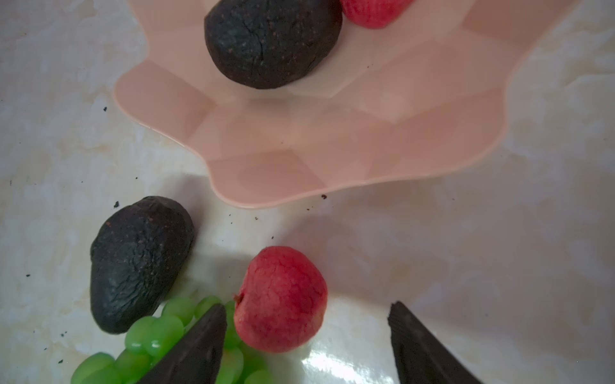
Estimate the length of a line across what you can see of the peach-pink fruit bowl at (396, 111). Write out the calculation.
Real size ≈ 18.9 cm
Opposite edges: (118, 103), (504, 103)
Size in the image = 504 − 118 = 386 px
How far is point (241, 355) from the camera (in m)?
0.129
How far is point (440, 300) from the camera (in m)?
0.134
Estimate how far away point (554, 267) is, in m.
0.123
